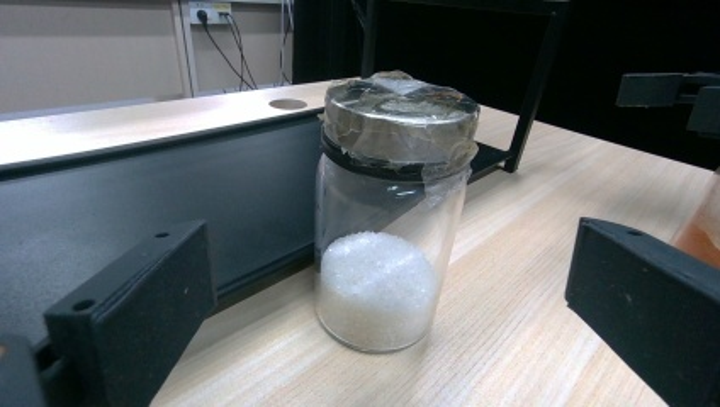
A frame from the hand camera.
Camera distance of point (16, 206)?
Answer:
The camera is 0.240 metres from point (16, 206).
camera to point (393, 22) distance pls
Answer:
Somewhere near 1.330 metres.
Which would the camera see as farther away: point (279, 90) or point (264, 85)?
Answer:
Point (264, 85), by depth.
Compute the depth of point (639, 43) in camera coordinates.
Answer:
About 0.865 metres from the camera.
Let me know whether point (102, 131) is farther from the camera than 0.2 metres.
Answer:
yes
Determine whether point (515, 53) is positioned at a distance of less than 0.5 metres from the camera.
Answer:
no
